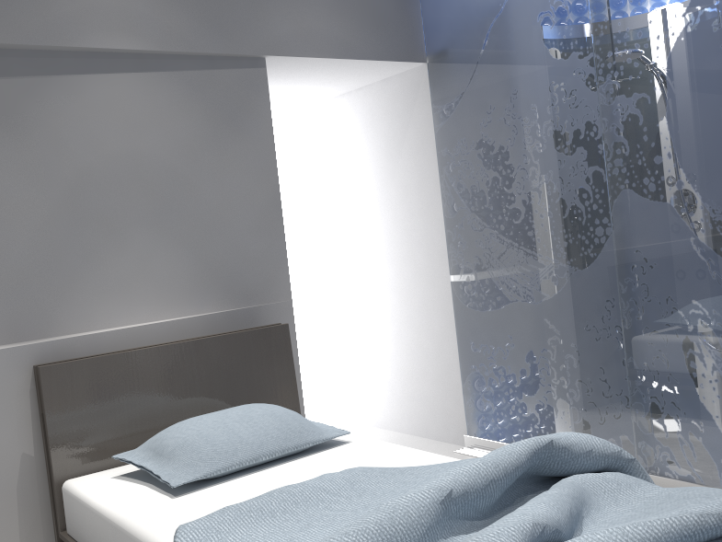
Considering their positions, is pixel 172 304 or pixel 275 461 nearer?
pixel 275 461

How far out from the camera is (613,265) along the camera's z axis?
11.2ft

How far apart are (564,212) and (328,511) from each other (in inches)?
77.3

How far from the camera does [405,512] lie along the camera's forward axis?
176 cm

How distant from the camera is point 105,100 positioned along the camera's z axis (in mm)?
3199

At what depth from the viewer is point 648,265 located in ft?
10.7

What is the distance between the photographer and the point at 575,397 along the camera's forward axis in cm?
365

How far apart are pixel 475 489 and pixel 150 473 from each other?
3.89 feet

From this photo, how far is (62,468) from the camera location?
283cm

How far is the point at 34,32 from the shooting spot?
2982 mm

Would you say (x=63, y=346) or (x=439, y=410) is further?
(x=439, y=410)

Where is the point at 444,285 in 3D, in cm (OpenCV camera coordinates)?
(44, 8, 429)

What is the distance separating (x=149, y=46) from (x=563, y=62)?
1.73 metres

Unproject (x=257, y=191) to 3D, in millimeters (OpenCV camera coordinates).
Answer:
(-458, -351, 3597)

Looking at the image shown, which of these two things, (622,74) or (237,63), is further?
(237,63)

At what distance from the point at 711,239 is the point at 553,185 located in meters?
0.77

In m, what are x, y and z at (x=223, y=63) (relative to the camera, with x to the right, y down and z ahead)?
(-0.60, -0.91, 3.52)

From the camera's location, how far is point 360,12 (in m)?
3.94

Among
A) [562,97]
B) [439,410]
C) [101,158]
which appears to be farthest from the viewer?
[439,410]

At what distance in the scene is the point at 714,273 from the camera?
3.04 m

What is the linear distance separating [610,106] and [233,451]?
1994 millimetres

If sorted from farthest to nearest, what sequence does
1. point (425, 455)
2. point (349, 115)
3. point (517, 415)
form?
point (349, 115) > point (517, 415) > point (425, 455)

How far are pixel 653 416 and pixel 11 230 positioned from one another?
102 inches
